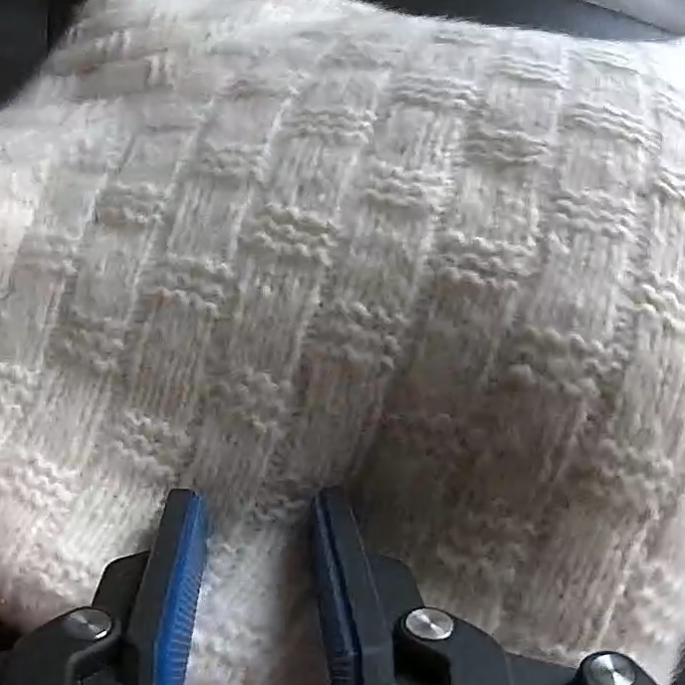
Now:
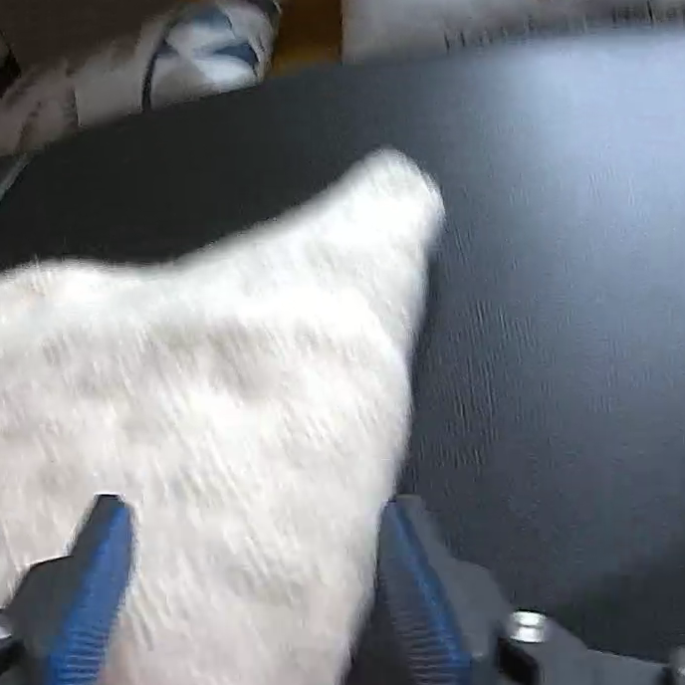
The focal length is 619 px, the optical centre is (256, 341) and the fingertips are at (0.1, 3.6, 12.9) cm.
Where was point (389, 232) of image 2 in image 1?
out of view
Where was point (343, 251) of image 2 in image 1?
[662, 83]
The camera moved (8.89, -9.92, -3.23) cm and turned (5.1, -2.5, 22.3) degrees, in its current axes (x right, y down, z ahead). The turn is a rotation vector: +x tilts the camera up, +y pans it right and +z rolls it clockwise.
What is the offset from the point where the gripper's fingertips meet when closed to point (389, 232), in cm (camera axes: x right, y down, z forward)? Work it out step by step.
Match in image 1: out of view, so can't triangulate
Depth by eye ≈ 22.5 cm
Right of the camera ≈ 5.0 cm
Down from the camera ≈ -4.1 cm
From the fingertips = (right, down, depth) − fingertips = (5.0, -4.1, 22.5) − (0.1, 3.6, 12.9) = (4.9, -7.7, 9.6) cm
Between the fingers? no
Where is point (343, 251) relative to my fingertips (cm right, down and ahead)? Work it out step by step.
Match in image 1: (662, 83)
Lens distortion: too large to triangulate
Depth by eye ≈ 21.5 cm
Right of the camera = (x − centre x) × depth / focal length = (343 − 256) × 21.5 / 619 = 3.0 cm
Down from the camera = (y − centre y) × depth / focal length = (251 − 341) × 21.5 / 619 = -3.1 cm
From the fingertips = (right, down, depth) − fingertips = (3.0, -3.1, 21.5) − (0.1, 3.6, 12.9) = (2.9, -6.7, 8.6) cm
Between the fingers? no
